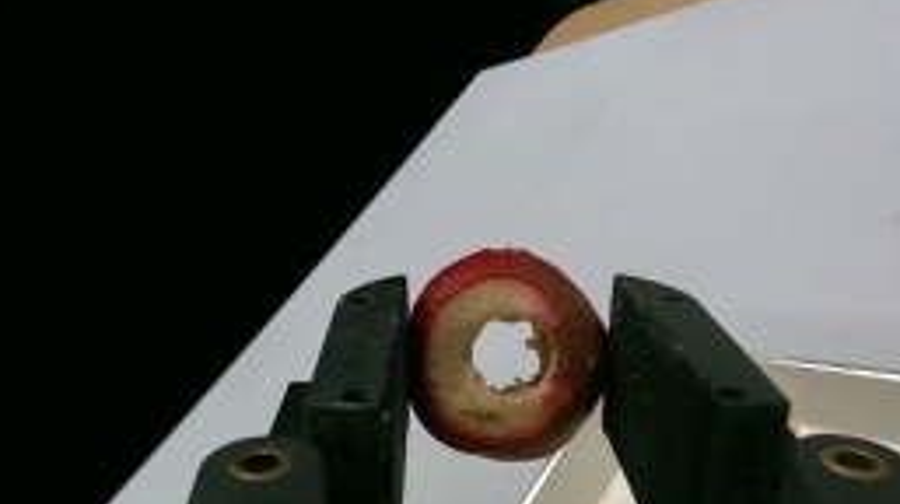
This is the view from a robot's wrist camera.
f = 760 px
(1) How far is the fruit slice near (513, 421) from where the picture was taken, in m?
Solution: approximately 0.09 m
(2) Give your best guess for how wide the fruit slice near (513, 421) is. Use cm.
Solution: approximately 2 cm
